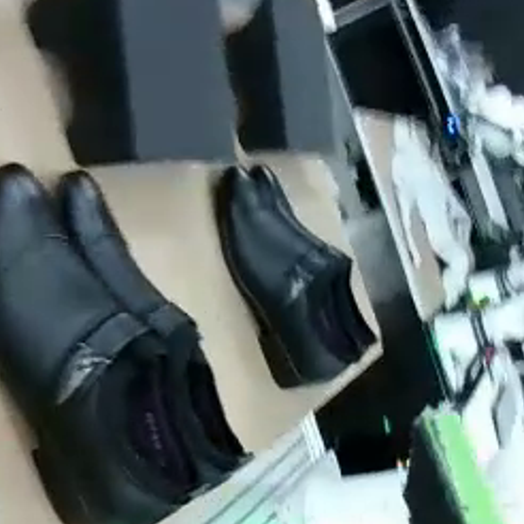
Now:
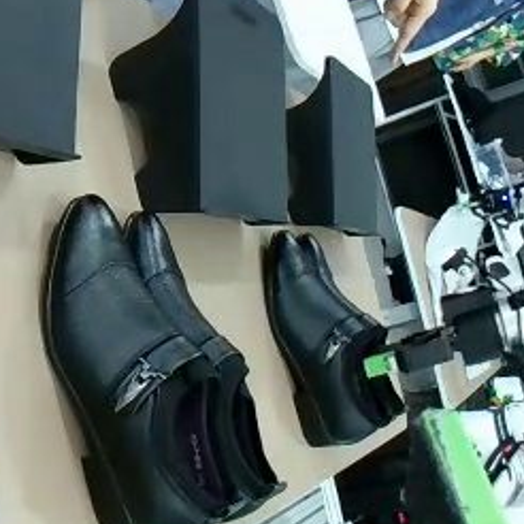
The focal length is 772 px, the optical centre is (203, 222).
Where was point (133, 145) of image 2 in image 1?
[56, 95]
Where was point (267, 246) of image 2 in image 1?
[217, 183]
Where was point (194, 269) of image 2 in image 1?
[137, 222]
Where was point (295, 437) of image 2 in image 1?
[263, 382]
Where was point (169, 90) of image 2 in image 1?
[91, 33]
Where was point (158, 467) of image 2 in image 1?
[111, 458]
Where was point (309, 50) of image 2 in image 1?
out of view
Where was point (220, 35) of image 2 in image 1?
out of view
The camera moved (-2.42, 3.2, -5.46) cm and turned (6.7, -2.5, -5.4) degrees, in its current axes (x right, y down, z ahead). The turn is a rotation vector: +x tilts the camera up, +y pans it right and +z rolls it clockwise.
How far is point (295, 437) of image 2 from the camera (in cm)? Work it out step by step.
In image 1: (263, 382)
Lens distortion: too large to triangulate
Depth by eye ≈ 86.6 cm
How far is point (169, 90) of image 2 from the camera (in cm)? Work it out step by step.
In image 1: (91, 33)
Lens distortion: too large to triangulate
Depth by eye ≈ 72.9 cm
